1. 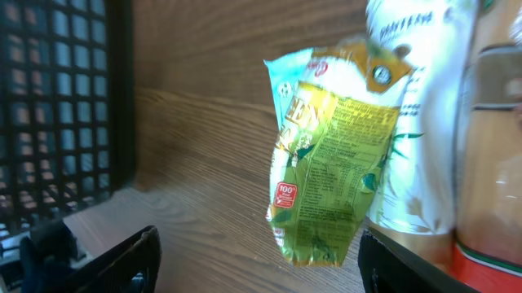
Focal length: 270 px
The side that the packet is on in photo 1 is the right.
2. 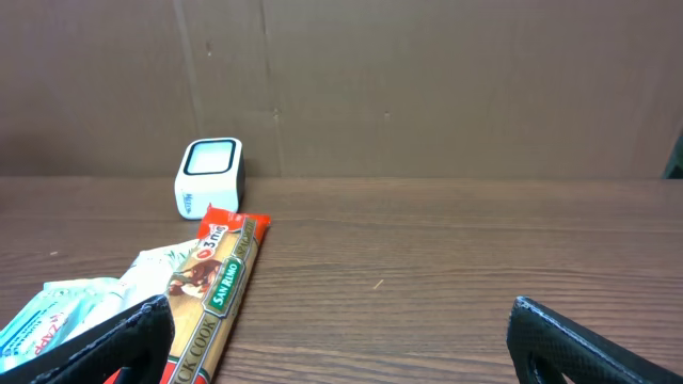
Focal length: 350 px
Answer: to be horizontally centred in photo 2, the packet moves right.
